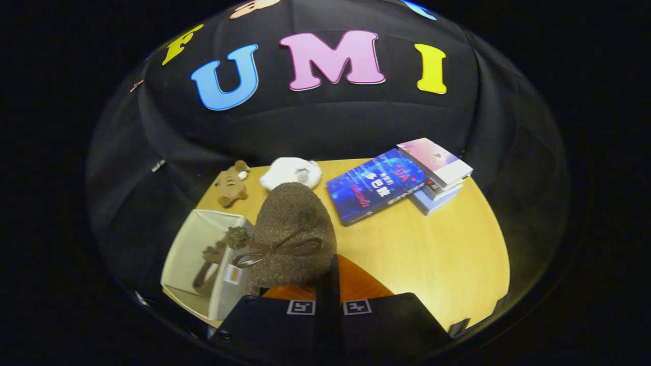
Input: 7 inches: is the open pale storage box at [196, 254] farther than that from the camera?
Output: yes
Input: For this image, is the white plush toy at [291, 173] less than 9 inches away from the camera?
Output: no
Input: Is it the spot at [462, 177] or the small brown plush toy at [231, 185] that's farther from the camera? Use a full sentence.
Output: Out of the spot at [462, 177] and the small brown plush toy at [231, 185], the one further from the camera is the small brown plush toy at [231, 185].
Input: Distance between the blue book at [374, 185] and the spot at [408, 101] please
No need to be exact. Use a full sentence.
Output: The estimated distance from the spot at [408, 101] to the blue book at [374, 185] is 18 inches.
